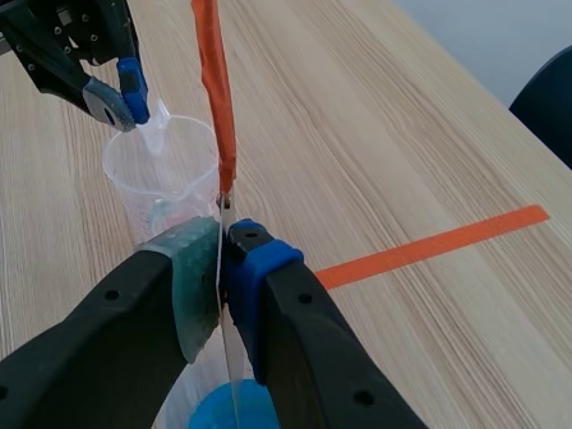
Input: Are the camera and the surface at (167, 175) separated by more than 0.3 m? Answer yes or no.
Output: Yes.
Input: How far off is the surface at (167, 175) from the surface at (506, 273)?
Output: Approximately 0.313 m.
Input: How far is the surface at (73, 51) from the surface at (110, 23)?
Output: Approximately 0.034 m.
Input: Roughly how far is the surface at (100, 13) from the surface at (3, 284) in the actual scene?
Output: Approximately 0.258 m.
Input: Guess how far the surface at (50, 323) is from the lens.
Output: Approximately 0.392 m.
